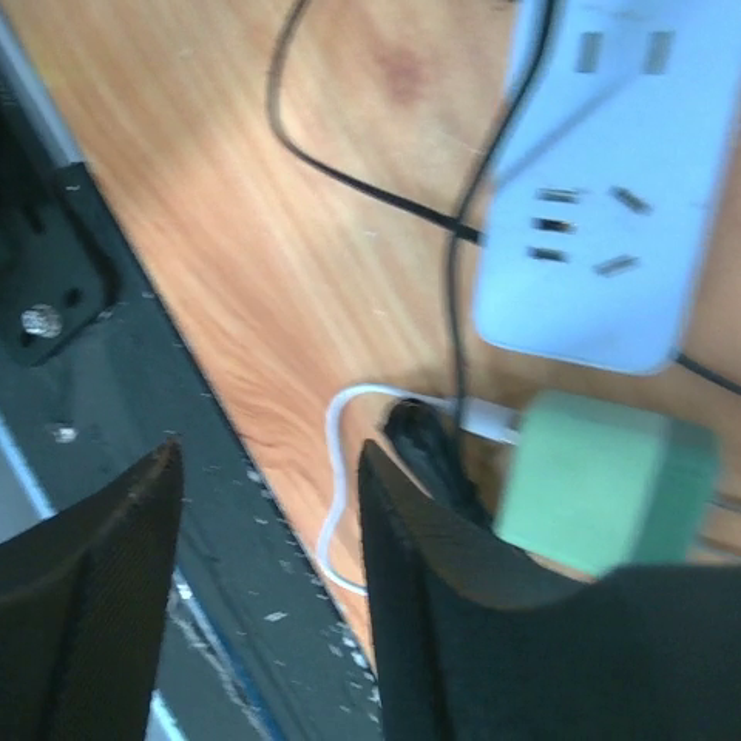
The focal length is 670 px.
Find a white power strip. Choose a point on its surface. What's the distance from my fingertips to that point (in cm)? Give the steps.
Where the fingertips would meet: at (269, 454), depth ~ 14.9 cm
White power strip: at (613, 158), depth ~ 13.6 cm
Ahead = object depth - fingertip depth = 13.6 - 14.9 = -1.3 cm
Right of the fingertips ~ 7.1 cm
Down from the fingertips ~ -6.2 cm
Distance = sqrt(ahead**2 + right**2 + down**2) = sqrt((-1.3)**2 + 7.1**2 + (-6.2)**2) = 9.5 cm
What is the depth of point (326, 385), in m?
0.22
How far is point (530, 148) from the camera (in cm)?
14.4
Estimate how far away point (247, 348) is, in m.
0.23
